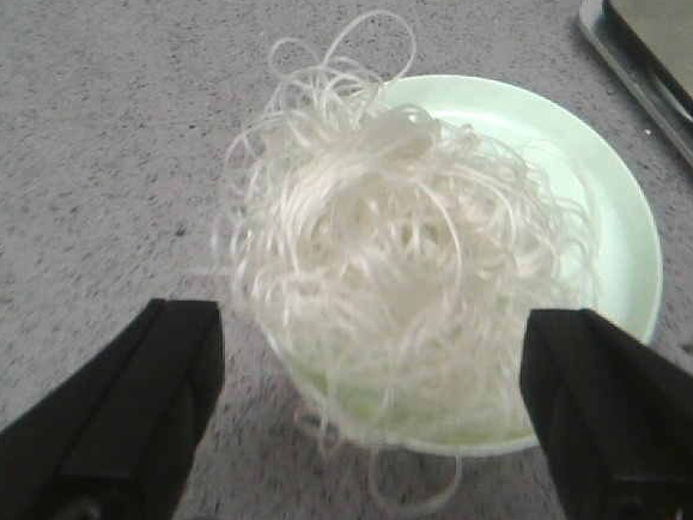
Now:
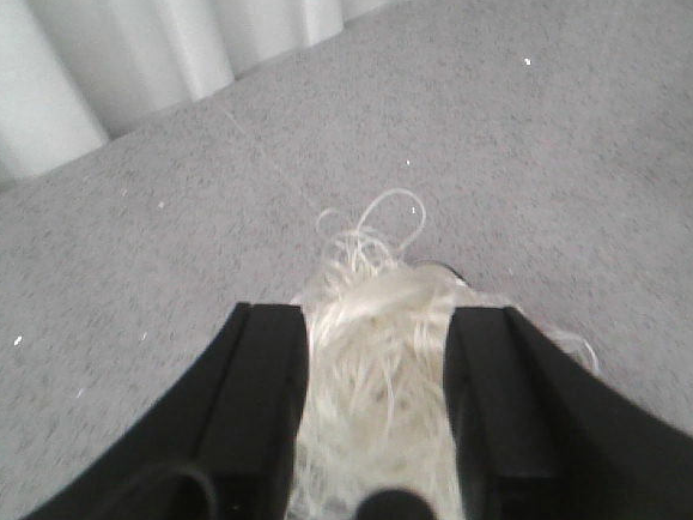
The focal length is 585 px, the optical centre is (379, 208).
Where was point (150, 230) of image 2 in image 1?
out of view
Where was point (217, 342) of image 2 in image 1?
on the gripper
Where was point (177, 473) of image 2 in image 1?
on the gripper
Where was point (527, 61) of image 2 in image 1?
out of view
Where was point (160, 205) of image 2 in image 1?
out of view
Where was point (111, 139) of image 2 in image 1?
out of view
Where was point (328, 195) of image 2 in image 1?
out of view
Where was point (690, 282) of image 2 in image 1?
out of view
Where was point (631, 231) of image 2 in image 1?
out of view
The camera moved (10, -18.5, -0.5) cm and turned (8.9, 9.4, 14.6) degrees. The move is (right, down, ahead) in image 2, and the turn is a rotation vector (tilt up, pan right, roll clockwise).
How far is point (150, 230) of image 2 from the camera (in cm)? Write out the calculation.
Same point in image 1: out of view, so can't triangulate
Depth by eye ≈ 47.0 cm
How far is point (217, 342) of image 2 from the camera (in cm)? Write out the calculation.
Same point in image 1: it moves with the camera, so can't triangulate
Depth by eye ≈ 9.7 cm
